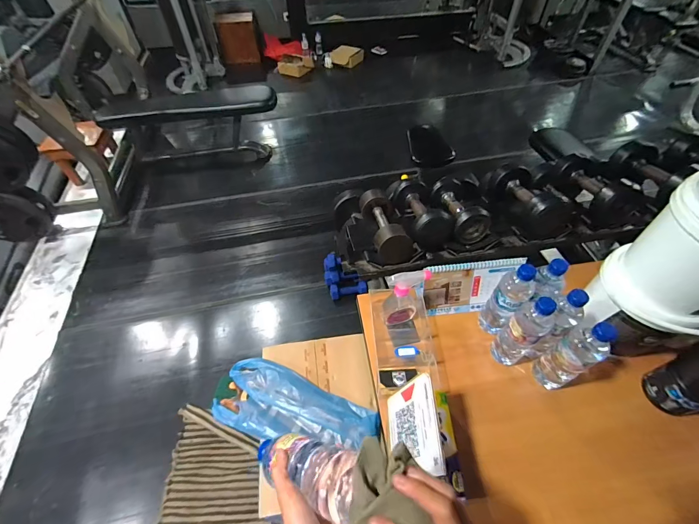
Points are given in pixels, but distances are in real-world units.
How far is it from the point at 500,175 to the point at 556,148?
1.58 metres

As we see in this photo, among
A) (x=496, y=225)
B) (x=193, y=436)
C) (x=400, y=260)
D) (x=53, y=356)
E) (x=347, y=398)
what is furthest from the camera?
(x=53, y=356)

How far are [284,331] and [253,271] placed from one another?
1.669 ft

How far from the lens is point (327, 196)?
2574mm

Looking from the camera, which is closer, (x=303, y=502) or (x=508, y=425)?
(x=303, y=502)

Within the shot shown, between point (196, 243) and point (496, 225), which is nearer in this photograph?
point (496, 225)

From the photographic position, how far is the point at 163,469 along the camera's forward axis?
1.41 m

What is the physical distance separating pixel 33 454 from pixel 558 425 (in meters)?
2.04

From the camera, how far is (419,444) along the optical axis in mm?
526

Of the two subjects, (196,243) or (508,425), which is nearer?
(508,425)

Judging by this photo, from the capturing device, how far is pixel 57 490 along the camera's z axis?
4.465 feet

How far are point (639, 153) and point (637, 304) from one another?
31.19 inches

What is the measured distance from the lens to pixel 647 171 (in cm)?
108.0

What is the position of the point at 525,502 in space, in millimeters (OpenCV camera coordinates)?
(319, 436, 596)

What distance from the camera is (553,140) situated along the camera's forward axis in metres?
2.28

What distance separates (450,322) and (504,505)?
1.202 feet

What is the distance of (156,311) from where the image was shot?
6.355ft

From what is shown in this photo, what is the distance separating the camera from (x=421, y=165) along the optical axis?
2.01m

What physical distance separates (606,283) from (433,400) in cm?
47.4

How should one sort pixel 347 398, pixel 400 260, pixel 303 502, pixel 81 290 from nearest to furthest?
pixel 303 502 < pixel 347 398 < pixel 400 260 < pixel 81 290

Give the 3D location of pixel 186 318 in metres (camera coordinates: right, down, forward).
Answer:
(-0.970, 0.335, 1.957)

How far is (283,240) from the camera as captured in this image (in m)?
2.33

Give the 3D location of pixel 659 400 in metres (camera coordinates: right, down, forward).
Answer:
(0.649, 0.290, 0.687)
